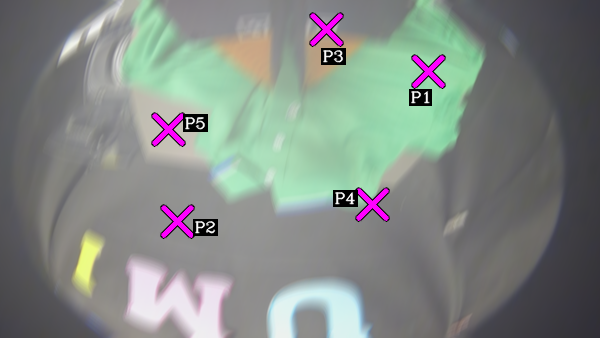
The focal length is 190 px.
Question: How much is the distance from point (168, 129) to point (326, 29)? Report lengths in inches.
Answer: 8.1 in.

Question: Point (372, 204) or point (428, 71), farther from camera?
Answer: Point (372, 204).

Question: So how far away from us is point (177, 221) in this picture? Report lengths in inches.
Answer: 21.6 in.

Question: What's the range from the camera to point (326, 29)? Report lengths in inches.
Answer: 2.4 in.

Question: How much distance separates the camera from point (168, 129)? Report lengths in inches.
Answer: 7.1 in.

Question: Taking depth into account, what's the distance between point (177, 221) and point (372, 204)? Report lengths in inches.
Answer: 30.3 in.

